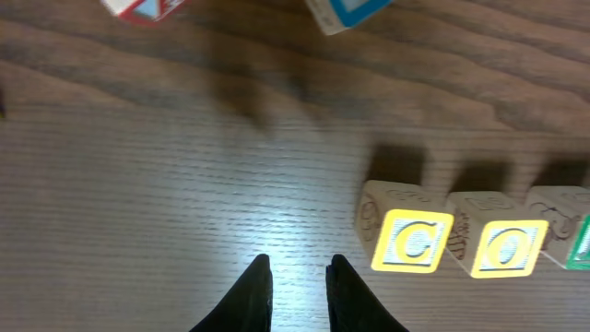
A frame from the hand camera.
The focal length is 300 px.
Quick one: the surface at (170, 45) nearer the lens than the surface at (332, 223)? (Y/N) Answer: Y
For this image, is the surface at (171, 154) less than 0.3 m away from the camera? (Y/N) Answer: Y
Find the depth of the surface at (48, 145). Answer: about 0.127 m
The surface at (525, 26) is less than 0.23 m from camera, true? (Y/N) Answer: Y
Report the depth value at the surface at (14, 231). Answer: about 0.138 m
How far from the surface at (525, 26) is the surface at (213, 213)? Answer: about 0.163 m
how far is it the surface at (170, 45) to the surface at (48, 145) Answer: about 0.069 m
